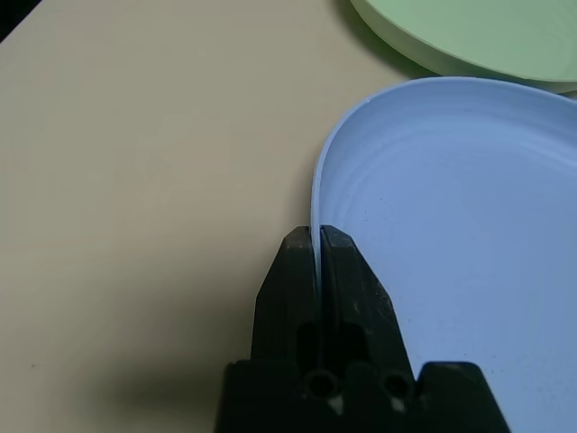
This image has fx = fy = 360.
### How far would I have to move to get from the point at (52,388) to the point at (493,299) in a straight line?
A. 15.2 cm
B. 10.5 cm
A

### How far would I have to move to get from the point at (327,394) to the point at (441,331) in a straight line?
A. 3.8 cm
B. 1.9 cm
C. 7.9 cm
C

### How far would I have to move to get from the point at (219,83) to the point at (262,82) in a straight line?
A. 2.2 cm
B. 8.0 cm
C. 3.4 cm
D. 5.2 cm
A

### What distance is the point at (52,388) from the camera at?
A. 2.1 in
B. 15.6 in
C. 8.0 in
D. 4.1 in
D

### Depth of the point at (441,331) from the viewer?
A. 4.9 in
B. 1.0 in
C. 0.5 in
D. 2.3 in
A

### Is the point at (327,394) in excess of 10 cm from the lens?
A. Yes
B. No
B

